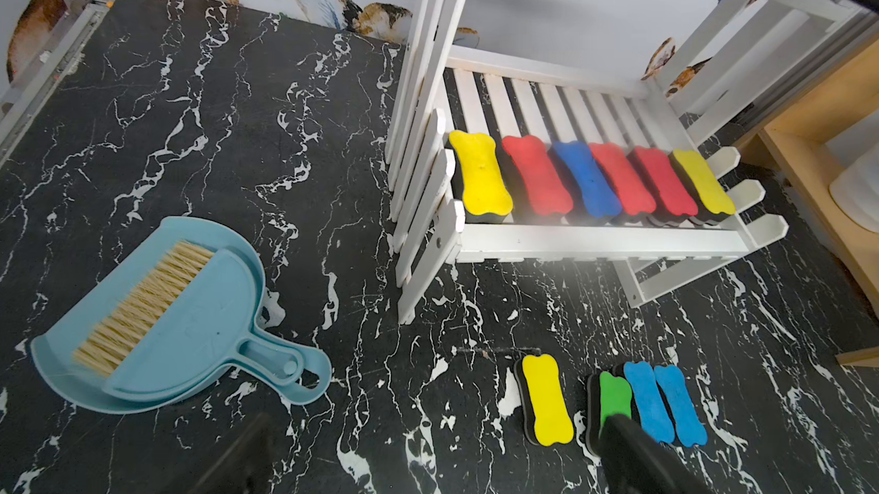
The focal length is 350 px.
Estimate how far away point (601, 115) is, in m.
0.353
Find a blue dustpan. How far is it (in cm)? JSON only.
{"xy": [168, 321], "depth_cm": 26.9}
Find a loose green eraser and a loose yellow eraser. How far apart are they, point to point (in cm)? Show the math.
Loose green eraser: at (614, 398), depth ≈ 33.2 cm
Loose yellow eraser: at (544, 398), depth ≈ 31.5 cm
Difference in the image plane ≈ 7.3 cm
Depth difference = 33.2 − 31.5 = 1.7 cm
Total distance = √(difference in the image plane² + depth difference²) = √(7.3² + 1.7²) = 7.5 cm
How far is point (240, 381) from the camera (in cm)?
27.5
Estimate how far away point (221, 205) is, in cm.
34.0
